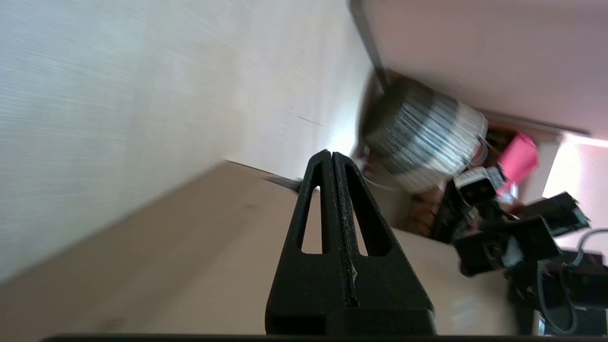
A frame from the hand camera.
Operator: Which one is deeper in the image, the spot at <115, 162> or the spot at <406, 125>?
[A] the spot at <115, 162> [B] the spot at <406, 125>
Robot: B
Operator: What's the depth to the spot at <442, 74>?
[A] 22in [B] 38in [C] 68in
Robot: B
Operator: The spot at <196, 20> is how far from the spot at <442, 74>?
[A] 16in [B] 34in
Robot: B
Operator: Which has the larger distance to the camera, the spot at <196, 20> or the spot at <204, 252>?
[A] the spot at <196, 20> [B] the spot at <204, 252>
Robot: A
Operator: What distance separates the spot at <204, 252> from the spot at <153, 124>?
[A] 6in [B] 3in
Robot: A
Operator: How far off is the spot at <153, 124> from whoever took this picture?
[A] 12in [B] 8in
Robot: A
Operator: How far away does the spot at <138, 182> sit from the point where this was shot?
[A] 3in [B] 12in [C] 6in
Robot: B
